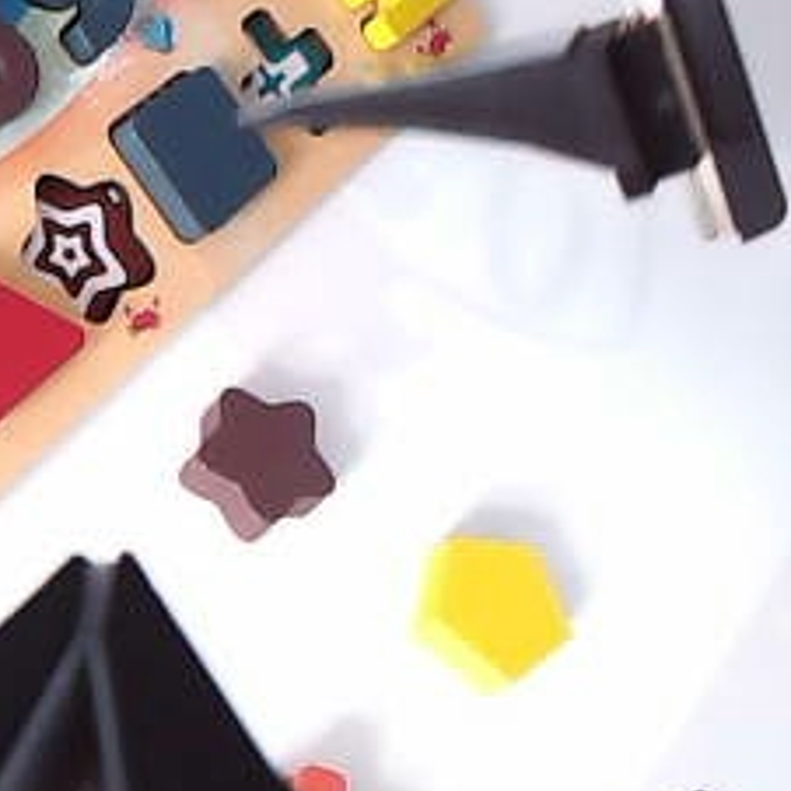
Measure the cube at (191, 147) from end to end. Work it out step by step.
Real size ~ 3.6 cm
Edges: (154, 94), (237, 212)
Apparent size = sqrt((237 - 154)**2 + (212 - 94)**2) = 144 px
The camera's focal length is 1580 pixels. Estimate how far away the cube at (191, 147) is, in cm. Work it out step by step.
Depth = focal length * real size / apparent size = 1580 * 3.6 / 144 = 39.5 cm
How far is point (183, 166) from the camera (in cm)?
39.9
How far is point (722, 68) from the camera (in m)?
0.280
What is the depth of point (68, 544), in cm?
36.2
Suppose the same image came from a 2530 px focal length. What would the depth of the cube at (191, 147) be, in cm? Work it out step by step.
Depth = focal length * real size / apparent size = 2530 * 3.6 / 144 = 63.2 cm
